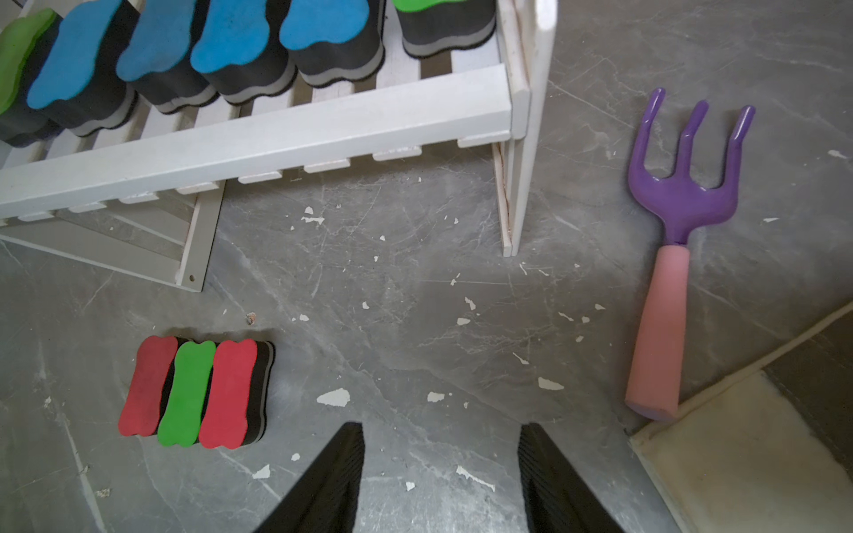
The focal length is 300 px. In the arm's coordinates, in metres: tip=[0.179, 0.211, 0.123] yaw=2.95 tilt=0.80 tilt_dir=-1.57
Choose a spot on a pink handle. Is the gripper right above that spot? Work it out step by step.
Pink handle: pixel (659, 350)
Spot straight below the gripper: (470, 404)
Error right in the picture ~ 0.115 m
Error up in the picture ~ 0.031 m
Picture right, in the arm's axes = (cos(yaw), sin(yaw)) = (cos(2.95), sin(2.95)) = (-0.982, 0.190)
Picture up, in the arm's axes = (-sin(yaw), cos(yaw)) = (-0.190, -0.982)
Move = error right * picture right + error up * picture up = 0.115 * (-0.982, 0.190) + 0.031 * (-0.190, -0.982) = (-0.119, -0.009) m
Target = tip + move = (0.179, 0.211) + (-0.119, -0.009) = (0.060, 0.202) m
Length of the move = sqrt((-0.119)**2 + (-0.009)**2) = 0.119 m
Lined up (within 0.02 m)? 0.119 >= 0.02, so no
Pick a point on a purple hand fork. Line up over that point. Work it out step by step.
Purple hand fork: pixel (688, 206)
Spot straight below the gripper: (470, 404)
Error right in the picture ~ 0.158 m
Error up in the picture ~ 0.124 m
Picture right, in the arm's axes = (cos(yaw), sin(yaw)) = (cos(2.95), sin(2.95)) = (-0.982, 0.190)
Picture up, in the arm's axes = (-sin(yaw), cos(yaw)) = (-0.190, -0.982)
Move = error right * picture right + error up * picture up = 0.158 * (-0.982, 0.190) + 0.124 * (-0.190, -0.982) = (-0.179, -0.092) m
Target = tip + move = (0.179, 0.211) + (-0.179, -0.092) = (0.000, 0.119) m
Length of the move = sqrt((-0.179)**2 + (-0.092)**2) = 0.201 m
Lined up before moving (within 0.02 m)? 0.201 >= 0.02, so no
